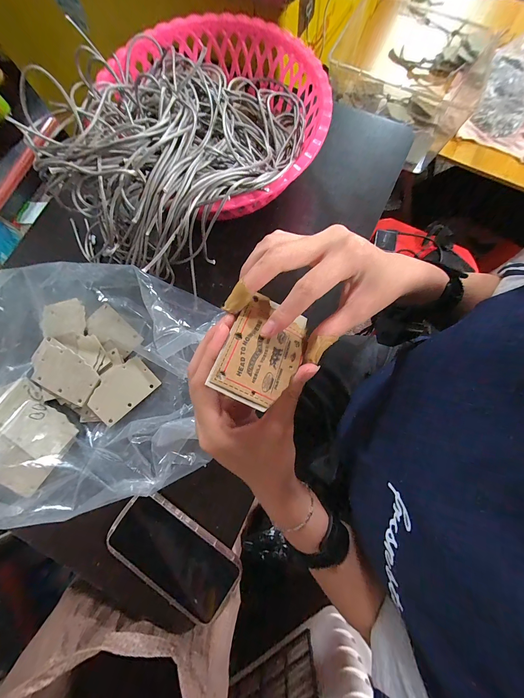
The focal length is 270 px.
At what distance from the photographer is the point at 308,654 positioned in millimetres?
571

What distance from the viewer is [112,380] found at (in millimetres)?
353

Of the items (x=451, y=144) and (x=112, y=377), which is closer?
(x=112, y=377)

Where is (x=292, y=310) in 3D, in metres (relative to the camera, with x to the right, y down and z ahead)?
(0.020, -0.026, 0.176)

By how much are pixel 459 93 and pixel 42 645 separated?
1.351 meters

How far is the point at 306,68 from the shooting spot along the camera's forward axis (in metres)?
0.353

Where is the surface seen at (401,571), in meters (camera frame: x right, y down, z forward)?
(0.095, 0.151, 0.181)

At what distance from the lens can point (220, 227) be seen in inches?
15.05

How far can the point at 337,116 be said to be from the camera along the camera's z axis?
44.1 cm

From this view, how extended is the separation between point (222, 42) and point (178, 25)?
6.2 cm

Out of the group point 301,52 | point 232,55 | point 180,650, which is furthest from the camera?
point 232,55

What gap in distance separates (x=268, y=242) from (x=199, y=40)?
42.8cm

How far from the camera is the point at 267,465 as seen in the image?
197 mm

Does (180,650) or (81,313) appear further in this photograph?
(81,313)

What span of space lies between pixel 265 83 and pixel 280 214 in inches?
7.82

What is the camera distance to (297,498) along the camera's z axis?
0.224 m

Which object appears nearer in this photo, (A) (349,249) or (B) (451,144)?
(A) (349,249)

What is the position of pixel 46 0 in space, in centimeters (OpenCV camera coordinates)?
(-44.8, -72.5, 55.3)

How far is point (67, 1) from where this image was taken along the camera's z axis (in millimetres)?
542

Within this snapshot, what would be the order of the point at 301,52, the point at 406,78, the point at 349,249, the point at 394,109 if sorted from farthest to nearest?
the point at 406,78 > the point at 394,109 > the point at 301,52 > the point at 349,249

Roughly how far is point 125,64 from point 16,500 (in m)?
0.585

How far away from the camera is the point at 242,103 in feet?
1.185

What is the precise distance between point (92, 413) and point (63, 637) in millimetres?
252
